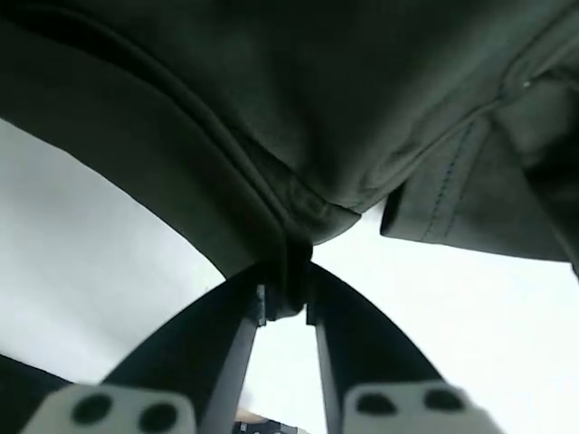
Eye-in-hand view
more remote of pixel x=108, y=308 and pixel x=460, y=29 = pixel x=108, y=308
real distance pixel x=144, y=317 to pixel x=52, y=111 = 105 mm
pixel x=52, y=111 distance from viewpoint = 123 mm
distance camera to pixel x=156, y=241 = 157 mm
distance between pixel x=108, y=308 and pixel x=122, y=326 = 14 mm
